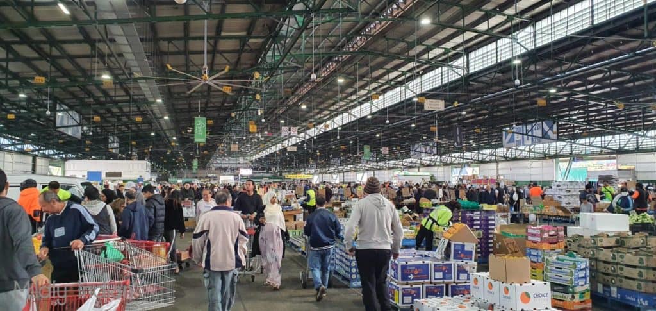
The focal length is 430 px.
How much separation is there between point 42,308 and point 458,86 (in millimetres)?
20023

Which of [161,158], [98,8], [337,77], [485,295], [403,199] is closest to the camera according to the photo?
[485,295]

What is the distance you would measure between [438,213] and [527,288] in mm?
3900

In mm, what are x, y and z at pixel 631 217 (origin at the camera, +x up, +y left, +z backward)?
(-1837, -8966, -12664)

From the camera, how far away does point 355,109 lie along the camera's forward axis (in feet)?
101

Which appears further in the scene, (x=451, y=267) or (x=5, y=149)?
(x=5, y=149)

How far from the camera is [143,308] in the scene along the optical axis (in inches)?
168

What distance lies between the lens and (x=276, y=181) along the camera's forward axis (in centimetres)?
5394

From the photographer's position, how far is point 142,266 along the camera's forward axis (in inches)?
193

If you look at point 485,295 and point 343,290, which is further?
point 343,290

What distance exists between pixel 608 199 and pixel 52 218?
72.3ft

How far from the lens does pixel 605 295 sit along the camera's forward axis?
6738mm

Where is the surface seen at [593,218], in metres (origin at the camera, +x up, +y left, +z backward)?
(-1.23, -5.20, -8.40)

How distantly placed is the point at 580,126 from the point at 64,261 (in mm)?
36690

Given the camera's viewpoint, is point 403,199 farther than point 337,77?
Yes

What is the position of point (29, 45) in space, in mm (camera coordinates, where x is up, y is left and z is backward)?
(3426, 9271, -13320)

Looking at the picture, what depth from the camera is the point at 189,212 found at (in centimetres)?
1758

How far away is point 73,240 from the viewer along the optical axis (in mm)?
4473

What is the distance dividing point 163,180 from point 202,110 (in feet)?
153

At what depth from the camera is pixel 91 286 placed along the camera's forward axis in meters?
3.35

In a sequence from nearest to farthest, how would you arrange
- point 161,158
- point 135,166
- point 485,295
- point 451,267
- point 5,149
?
point 485,295 → point 451,267 → point 135,166 → point 5,149 → point 161,158

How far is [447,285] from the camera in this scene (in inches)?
239

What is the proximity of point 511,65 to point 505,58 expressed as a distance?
1.47 m
